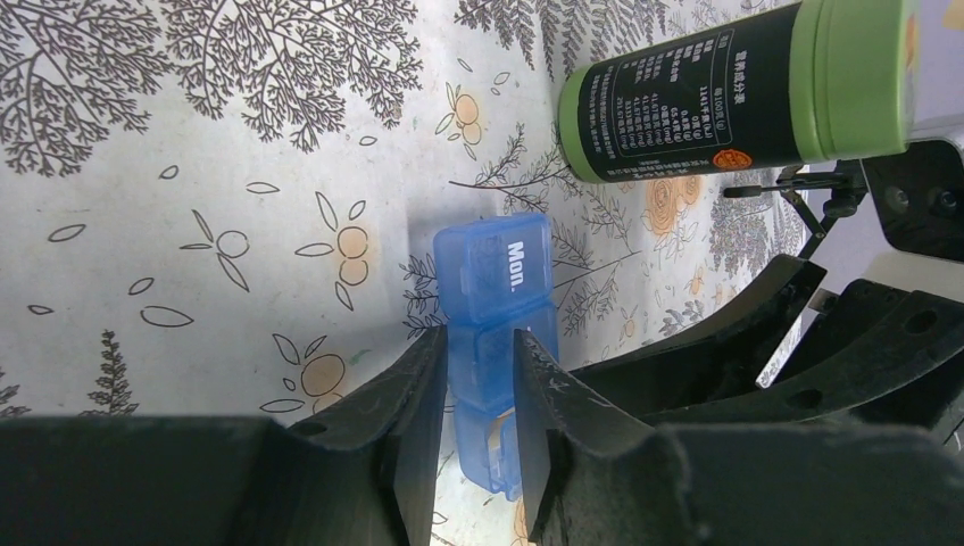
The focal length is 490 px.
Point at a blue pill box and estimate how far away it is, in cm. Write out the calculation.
Location: (493, 261)
Opposite edges: (487, 218), (502, 315)
Size in the image = √((502 − 487)² + (315 − 218)²) = 98 px
Physical size ≈ 2.9 cm
Distance = focal length × physical size ÷ size in the image = 490 × 2.9 ÷ 98 = 14.5 cm
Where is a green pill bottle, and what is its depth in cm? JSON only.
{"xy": [778, 90], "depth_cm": 14.2}
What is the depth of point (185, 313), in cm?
10.7
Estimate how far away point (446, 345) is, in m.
0.14
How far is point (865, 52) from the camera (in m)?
0.13
